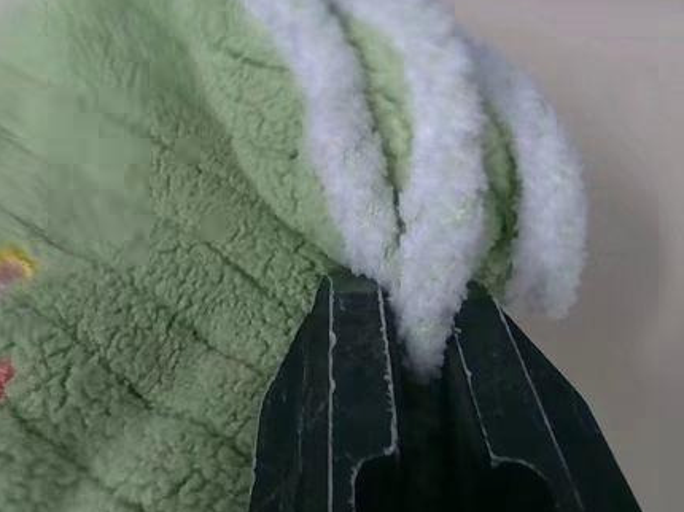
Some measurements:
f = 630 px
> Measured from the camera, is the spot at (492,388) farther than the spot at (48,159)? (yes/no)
no
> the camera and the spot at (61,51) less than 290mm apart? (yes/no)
yes
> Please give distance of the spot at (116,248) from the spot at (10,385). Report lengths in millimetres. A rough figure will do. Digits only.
26
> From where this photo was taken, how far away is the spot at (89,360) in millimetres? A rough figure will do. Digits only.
94
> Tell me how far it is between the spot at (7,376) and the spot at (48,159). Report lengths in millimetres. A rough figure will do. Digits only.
44
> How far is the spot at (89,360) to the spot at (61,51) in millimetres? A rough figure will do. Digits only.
65
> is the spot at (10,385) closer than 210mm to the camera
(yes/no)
yes
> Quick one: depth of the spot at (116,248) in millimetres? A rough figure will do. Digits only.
106
